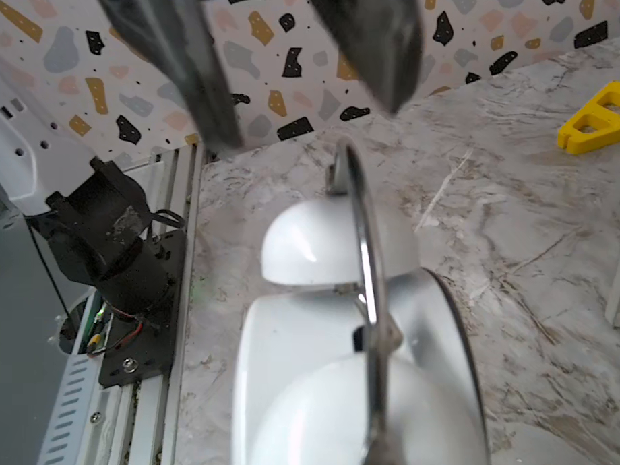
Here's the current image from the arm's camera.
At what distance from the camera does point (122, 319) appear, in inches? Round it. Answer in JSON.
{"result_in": 20}
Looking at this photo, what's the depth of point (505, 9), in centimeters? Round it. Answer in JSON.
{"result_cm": 69}
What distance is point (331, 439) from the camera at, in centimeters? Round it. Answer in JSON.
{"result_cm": 7}
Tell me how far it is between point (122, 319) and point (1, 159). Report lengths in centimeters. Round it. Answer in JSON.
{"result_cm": 18}
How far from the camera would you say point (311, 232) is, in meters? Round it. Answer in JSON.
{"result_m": 0.10}
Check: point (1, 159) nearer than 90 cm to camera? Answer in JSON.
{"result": true}
